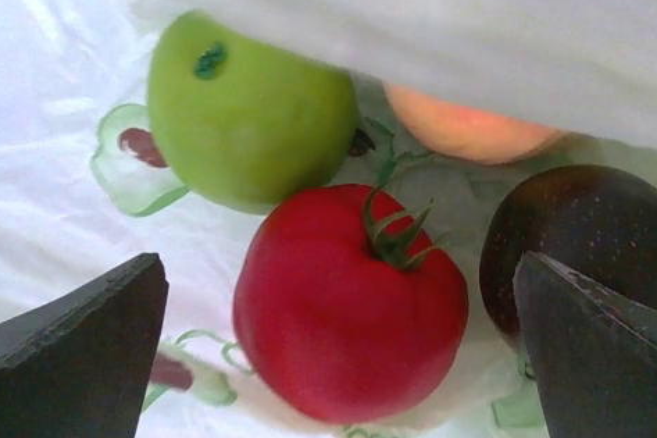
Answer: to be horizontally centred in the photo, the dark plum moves left.
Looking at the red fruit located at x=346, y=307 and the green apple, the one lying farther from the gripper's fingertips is the green apple.
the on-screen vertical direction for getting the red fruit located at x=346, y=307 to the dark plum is up
